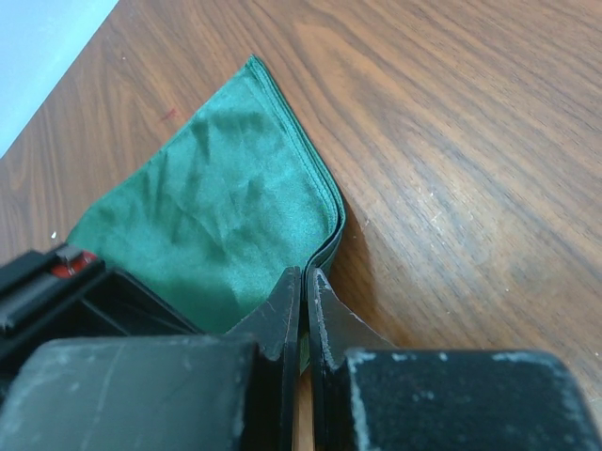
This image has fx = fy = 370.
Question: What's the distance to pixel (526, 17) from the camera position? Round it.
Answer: Measured from the camera, pixel (526, 17) is 0.18 m away.

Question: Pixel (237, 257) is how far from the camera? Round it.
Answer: From where the picture was taken, pixel (237, 257) is about 0.24 m away.

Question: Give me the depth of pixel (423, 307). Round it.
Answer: Relative to the camera, pixel (423, 307) sits at a depth of 0.18 m.

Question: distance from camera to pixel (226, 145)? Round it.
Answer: Judging by eye, pixel (226, 145) is 0.27 m from the camera.

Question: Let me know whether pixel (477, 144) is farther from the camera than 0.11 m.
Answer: yes

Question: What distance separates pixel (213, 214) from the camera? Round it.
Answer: Pixel (213, 214) has a depth from the camera of 0.26 m.

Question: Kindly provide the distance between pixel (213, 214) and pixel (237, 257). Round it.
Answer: As the crow flies, pixel (213, 214) to pixel (237, 257) is 0.04 m.

